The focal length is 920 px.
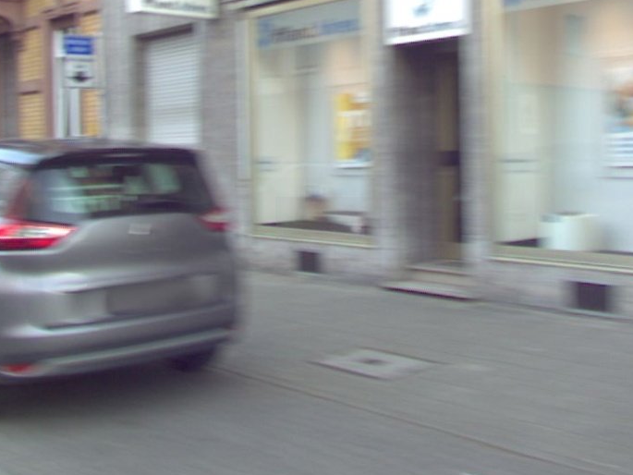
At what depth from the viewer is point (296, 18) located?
36.0 feet

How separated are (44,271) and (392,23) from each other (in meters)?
4.93

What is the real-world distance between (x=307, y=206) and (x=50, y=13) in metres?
6.99

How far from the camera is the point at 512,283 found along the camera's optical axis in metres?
8.03

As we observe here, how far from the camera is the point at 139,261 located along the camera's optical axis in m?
5.33

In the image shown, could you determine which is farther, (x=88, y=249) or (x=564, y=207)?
(x=564, y=207)

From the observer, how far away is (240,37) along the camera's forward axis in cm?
1088

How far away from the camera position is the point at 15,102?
16832mm

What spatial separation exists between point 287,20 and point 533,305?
4810 mm

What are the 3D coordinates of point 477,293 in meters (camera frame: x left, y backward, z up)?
(-1.45, -8.34, -0.48)

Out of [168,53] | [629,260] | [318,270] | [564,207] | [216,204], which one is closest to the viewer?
[216,204]

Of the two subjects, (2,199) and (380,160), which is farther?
(380,160)

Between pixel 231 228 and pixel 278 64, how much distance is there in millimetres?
5477

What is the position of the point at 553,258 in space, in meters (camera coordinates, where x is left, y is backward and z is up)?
(-1.99, -7.70, -0.17)

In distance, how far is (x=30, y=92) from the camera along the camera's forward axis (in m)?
15.8

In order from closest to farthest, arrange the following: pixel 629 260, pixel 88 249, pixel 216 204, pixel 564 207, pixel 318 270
pixel 88 249
pixel 216 204
pixel 629 260
pixel 564 207
pixel 318 270

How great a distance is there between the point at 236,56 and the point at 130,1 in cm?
138

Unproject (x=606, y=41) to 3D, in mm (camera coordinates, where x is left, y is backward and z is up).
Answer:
(-2576, -8017, 1690)

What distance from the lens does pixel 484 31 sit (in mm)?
8070

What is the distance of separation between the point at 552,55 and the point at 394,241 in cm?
231

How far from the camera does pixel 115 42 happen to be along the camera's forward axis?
43.4 ft

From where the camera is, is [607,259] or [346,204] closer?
[607,259]

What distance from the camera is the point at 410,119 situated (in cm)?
915
